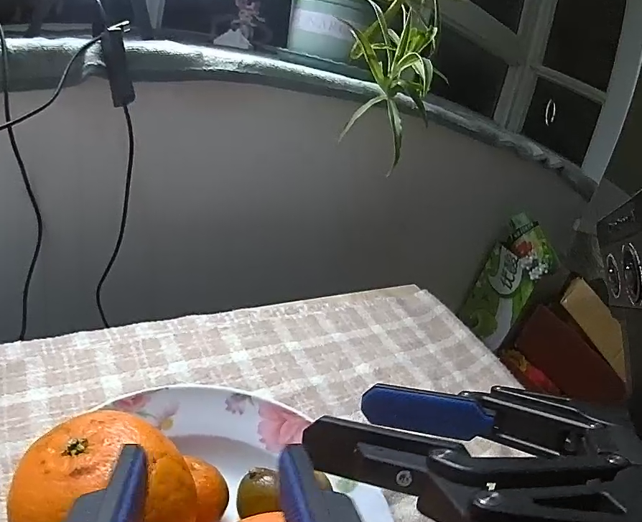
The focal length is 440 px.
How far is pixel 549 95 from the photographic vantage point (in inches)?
72.09

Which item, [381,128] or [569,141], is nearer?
[381,128]

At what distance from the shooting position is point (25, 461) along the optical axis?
0.394 ft

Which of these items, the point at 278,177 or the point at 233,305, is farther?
the point at 233,305

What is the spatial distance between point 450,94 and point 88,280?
1641 mm

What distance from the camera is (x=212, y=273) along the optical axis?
1.623ft

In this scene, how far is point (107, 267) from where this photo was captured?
0.373m

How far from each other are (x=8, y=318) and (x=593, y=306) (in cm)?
88.8

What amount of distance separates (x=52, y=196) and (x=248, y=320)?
21.2 cm

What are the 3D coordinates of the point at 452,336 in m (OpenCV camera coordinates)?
(0.135, 0.071, 0.433)

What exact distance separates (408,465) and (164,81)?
361 mm

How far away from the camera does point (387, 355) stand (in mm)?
374

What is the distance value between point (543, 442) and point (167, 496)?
0.495ft

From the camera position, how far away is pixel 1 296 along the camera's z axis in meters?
0.350

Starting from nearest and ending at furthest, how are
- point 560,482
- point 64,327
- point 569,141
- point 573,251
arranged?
1. point 560,482
2. point 64,327
3. point 573,251
4. point 569,141

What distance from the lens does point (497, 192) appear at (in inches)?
29.39

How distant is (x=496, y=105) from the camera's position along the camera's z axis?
6.106 ft

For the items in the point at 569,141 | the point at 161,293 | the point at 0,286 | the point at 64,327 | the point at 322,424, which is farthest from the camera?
the point at 569,141

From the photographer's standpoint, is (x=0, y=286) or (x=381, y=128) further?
(x=381, y=128)

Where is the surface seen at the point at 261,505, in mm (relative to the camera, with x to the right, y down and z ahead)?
(-24, 113, 182)

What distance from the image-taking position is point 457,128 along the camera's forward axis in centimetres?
60.3

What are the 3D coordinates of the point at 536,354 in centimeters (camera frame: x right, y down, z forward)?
(43.2, 15.7, 78.2)

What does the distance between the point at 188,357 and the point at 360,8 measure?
433mm
